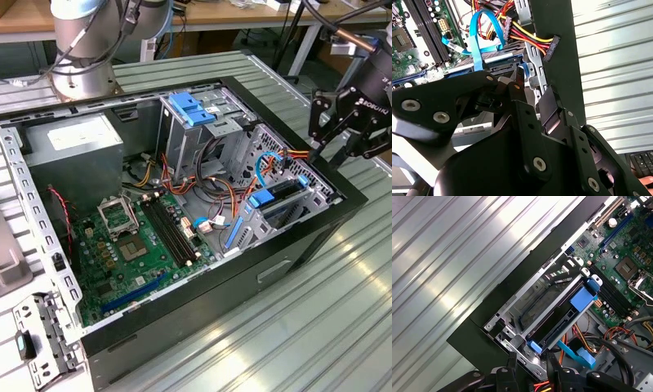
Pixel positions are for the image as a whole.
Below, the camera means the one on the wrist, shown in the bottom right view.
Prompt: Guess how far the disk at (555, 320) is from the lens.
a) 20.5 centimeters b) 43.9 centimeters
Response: a

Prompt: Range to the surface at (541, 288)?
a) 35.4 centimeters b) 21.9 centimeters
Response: a

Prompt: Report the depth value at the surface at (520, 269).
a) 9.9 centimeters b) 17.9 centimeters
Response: b

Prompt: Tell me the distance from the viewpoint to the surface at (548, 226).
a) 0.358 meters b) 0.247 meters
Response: a

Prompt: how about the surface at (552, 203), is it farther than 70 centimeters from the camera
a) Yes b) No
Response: b

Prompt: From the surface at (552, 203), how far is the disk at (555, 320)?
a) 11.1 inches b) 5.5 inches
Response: a

